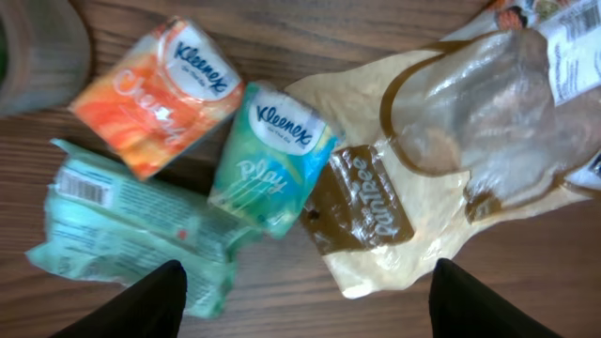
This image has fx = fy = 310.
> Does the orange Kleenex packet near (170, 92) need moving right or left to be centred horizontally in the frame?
right
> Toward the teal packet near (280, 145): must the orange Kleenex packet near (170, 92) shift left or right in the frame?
right
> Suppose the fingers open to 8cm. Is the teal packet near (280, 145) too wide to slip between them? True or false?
false
